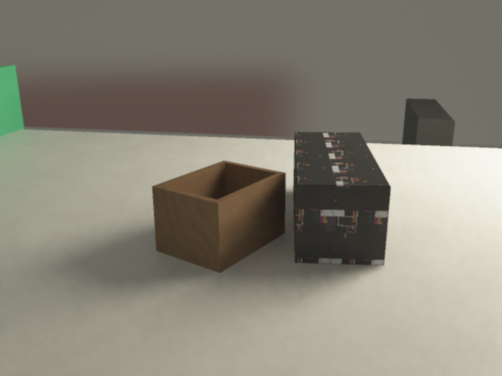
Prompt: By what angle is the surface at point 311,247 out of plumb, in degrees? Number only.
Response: 0

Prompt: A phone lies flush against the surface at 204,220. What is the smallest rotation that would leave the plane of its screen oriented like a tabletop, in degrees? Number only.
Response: 90

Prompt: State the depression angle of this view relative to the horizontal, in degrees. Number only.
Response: 19

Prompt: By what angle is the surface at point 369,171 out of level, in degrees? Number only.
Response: 0

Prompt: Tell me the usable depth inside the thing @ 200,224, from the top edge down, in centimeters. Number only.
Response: 7

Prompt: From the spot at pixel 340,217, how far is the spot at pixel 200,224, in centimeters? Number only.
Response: 14

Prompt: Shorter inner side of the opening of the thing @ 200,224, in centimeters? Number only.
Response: 8

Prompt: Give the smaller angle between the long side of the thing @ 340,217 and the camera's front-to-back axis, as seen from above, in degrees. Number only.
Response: 4

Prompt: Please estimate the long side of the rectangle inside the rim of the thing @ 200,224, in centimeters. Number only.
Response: 11

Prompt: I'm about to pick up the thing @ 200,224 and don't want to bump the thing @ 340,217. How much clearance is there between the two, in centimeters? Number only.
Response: 1

